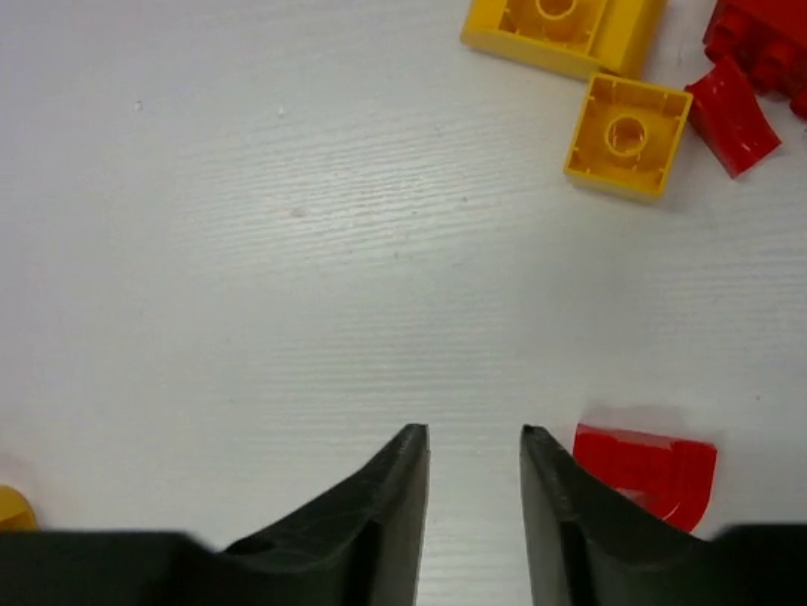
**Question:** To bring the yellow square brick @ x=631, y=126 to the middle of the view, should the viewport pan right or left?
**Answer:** right

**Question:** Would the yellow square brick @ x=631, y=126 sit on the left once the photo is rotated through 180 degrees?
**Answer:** yes

